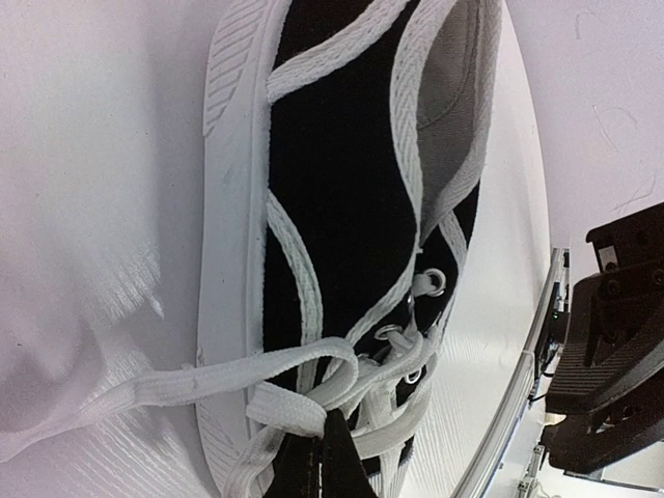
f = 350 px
what's the in-plane offset to the white sole at pixel (233, 208) from the tool tip's line
(in centimetres)
=> left by 2.3 centimetres and up by 5.7 centimetres
How much lateral travel brings the tool tip in line with the sneaker at pixel (342, 187) in centimetres?
=> right by 0.5 centimetres
How much reach is still needed along the approach axis to get level with the white sole at pixel (233, 208) in centimetres?
=> around 2.5 centimetres
To line the tool tip up with the sneaker at pixel (342, 187), do you move up or down in the image?
=> up
